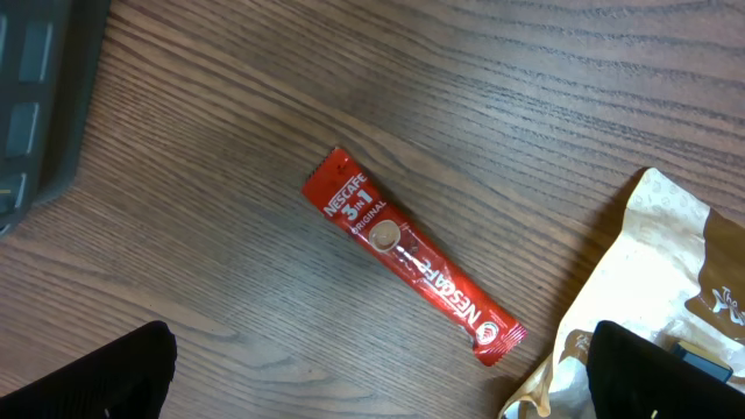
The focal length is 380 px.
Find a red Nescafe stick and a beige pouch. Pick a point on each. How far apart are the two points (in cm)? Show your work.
Red Nescafe stick: at (340, 190), depth ~ 20.8 cm
Beige pouch: at (664, 286), depth ~ 18.5 cm
Offset in the image plane ~ 16.9 cm
Depth offset = 20.8 - 18.5 = 2.3 cm
Total distance = sqrt(offset in the image plane**2 + depth offset**2) = sqrt(16.9**2 + 2.3**2) = 17.1 cm
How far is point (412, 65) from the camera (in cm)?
19.5
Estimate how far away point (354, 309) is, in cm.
23.8
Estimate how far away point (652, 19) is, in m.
0.179
